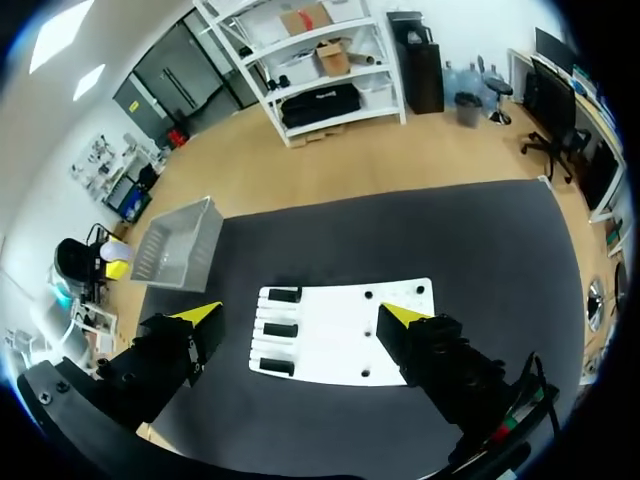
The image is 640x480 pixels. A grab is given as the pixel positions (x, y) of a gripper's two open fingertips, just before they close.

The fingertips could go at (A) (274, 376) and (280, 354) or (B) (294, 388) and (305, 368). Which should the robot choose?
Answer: A

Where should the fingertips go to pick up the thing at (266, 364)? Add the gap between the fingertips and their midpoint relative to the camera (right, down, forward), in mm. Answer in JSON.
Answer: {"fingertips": [[277, 377], [282, 353]], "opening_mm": 44, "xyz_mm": [-45, 213, 290]}

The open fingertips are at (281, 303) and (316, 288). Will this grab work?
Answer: No

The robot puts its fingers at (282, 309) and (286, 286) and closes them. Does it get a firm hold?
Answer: Yes

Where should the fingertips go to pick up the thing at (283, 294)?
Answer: [[287, 309], [288, 286]]

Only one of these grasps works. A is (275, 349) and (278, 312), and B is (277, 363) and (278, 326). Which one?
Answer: A

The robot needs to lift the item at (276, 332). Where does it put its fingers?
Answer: [[283, 343], [285, 319]]

